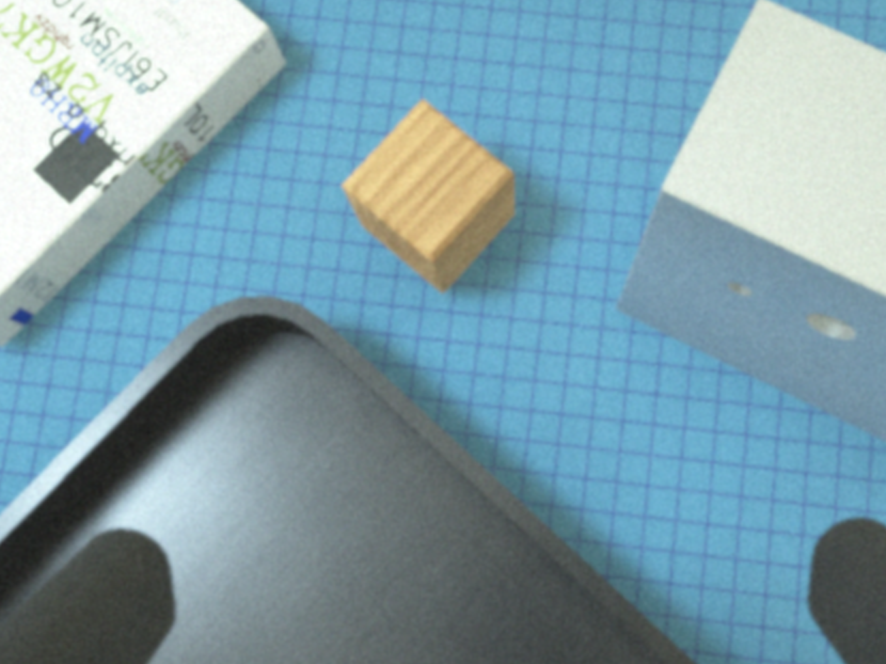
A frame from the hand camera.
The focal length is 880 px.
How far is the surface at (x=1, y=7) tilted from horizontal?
0°.
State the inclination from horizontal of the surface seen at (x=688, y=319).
90°.
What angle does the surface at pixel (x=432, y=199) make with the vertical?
90°.
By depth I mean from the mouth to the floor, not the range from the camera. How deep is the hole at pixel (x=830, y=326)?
0.3 cm.
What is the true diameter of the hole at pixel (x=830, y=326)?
1.1 cm.
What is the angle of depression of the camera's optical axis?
75°.
